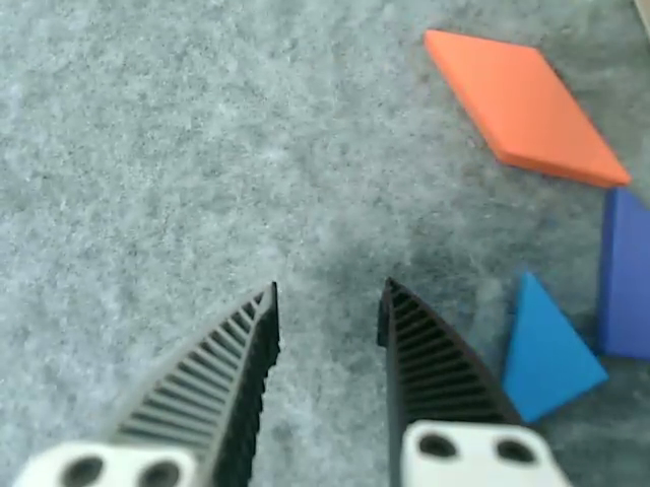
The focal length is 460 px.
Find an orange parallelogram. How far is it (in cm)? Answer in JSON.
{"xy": [529, 119], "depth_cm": 13.5}
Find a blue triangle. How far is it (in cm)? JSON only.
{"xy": [551, 367], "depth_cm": 12.6}
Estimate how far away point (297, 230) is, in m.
0.16
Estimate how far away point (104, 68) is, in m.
0.18
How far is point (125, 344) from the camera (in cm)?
16.6
